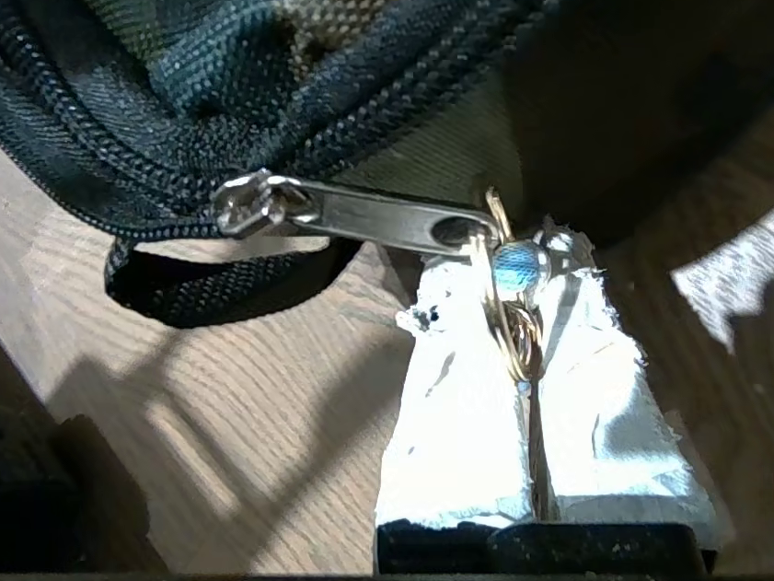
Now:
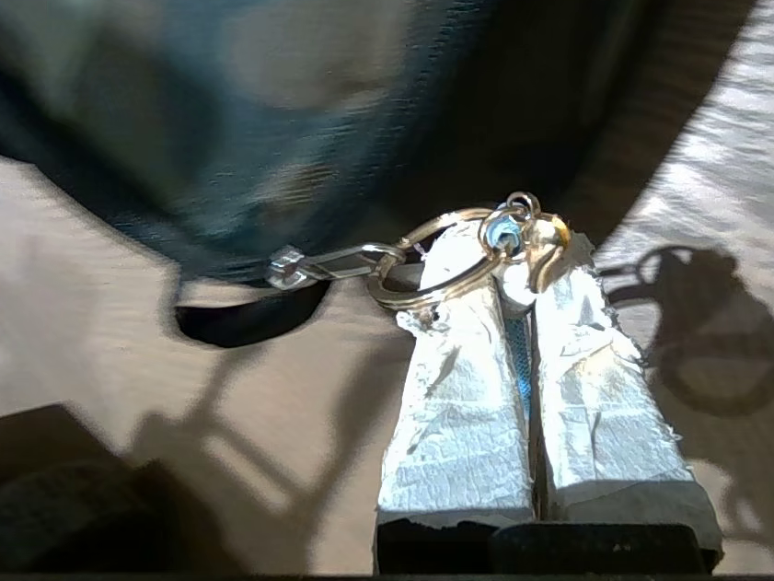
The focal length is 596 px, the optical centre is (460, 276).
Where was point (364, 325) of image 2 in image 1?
[379, 303]
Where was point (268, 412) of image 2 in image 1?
[235, 386]
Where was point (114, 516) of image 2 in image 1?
[15, 482]
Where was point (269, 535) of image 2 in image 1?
[208, 538]
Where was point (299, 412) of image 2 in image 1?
[275, 395]
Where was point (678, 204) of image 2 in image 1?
out of view
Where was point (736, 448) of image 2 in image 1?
out of view
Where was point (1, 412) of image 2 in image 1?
out of view
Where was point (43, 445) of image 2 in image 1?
out of view
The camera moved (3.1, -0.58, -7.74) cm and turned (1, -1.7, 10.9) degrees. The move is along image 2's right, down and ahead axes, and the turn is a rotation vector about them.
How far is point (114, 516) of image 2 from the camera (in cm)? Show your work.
Match in image 1: (15, 482)
Lens distortion: small
Corrected for the turn = (15, 482) rotated by (-1, 1.7, -10.9) degrees = (86, 567)
Shift in y = 567 - 516 = 51 px
Pixels from centre = 567 - 276 = 291 px
Depth = (focal length · move down - pixels from centre · move ahead) / shift = (596 · (-0.58) - 291 · (-7.74)) / 51 = (-345.68 - (-2252.34)) / 51 = 1906.66 / 51 = 37.4 cm
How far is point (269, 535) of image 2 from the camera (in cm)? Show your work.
Match in image 1: (208, 538)
Lens distortion: small
Corrected for the turn = (208, 538) rotated by (-1, 1.7, -10.9) degrees = (281, 589)
Shift in y = 589 - 535 = 54 px
Pixels from centre = 589 - 276 = 313 px
Depth = (focal length · move down - pixels from centre · move ahead) / shift = (596 · (-0.58) - 313 · (-7.74)) / 54 = (-345.68 - (-2422.62)) / 54 = 2076.94 / 54 = 38.5 cm
